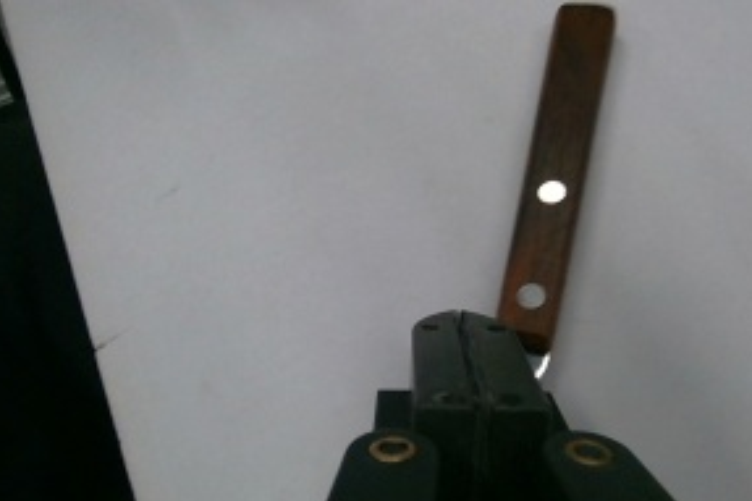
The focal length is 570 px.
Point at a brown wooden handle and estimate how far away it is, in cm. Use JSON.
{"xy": [554, 171], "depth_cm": 13.4}
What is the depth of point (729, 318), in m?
0.126
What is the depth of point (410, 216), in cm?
14.5
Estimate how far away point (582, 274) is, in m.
0.134
